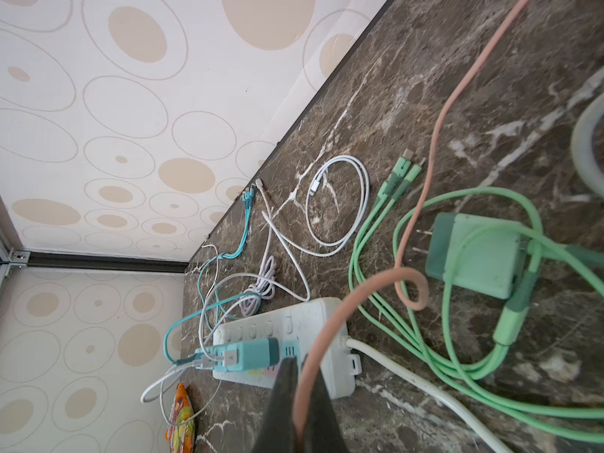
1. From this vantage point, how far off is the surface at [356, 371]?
About 23 centimetres
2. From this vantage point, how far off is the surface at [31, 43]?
About 28 centimetres
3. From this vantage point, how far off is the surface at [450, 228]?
About 16 centimetres
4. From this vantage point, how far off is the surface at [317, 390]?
About 7 centimetres
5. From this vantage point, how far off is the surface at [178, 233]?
About 70 centimetres
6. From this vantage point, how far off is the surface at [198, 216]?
About 64 centimetres
